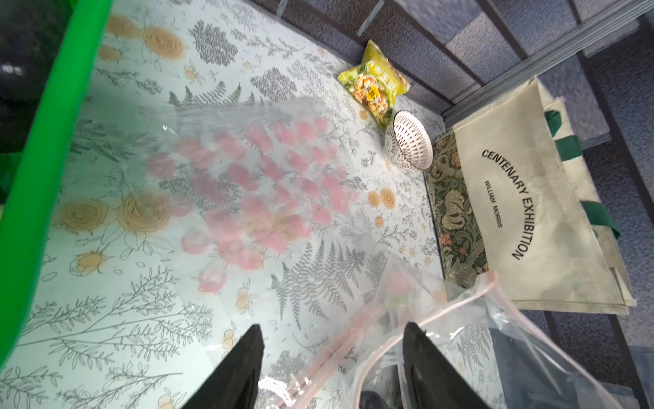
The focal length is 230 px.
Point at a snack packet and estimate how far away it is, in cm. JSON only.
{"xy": [373, 81], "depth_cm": 42.7}
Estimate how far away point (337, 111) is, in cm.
41.6
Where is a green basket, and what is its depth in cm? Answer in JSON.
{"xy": [80, 48], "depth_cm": 14.4}
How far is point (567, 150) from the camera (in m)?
0.41
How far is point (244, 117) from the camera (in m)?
0.31
